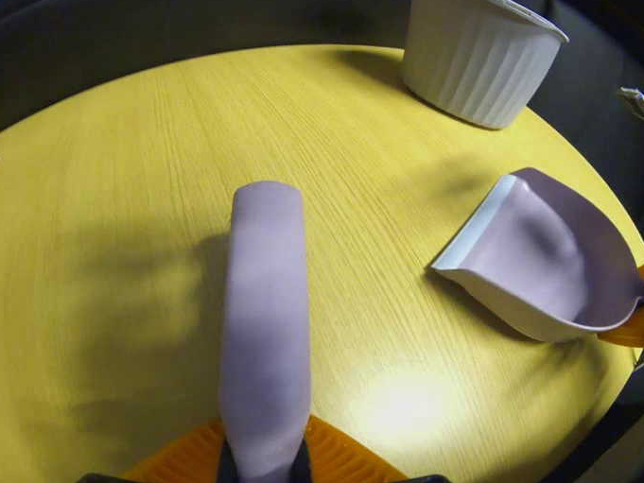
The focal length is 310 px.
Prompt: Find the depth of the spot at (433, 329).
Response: 7.6 in.

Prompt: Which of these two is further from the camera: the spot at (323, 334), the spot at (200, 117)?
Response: The spot at (200, 117).

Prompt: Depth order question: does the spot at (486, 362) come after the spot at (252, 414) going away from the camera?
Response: Yes.

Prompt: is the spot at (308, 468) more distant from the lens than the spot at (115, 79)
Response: No.

